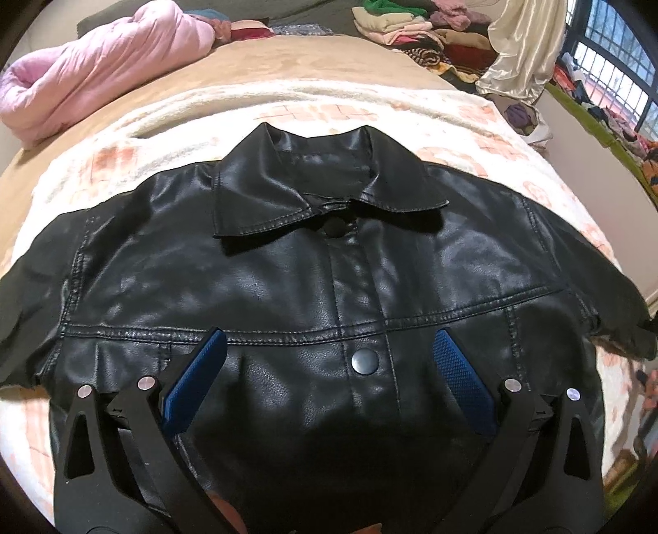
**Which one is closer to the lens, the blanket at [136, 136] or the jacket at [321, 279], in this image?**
jacket

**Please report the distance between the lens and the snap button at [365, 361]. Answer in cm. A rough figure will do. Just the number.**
14

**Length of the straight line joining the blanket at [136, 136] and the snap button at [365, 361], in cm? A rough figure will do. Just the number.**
40

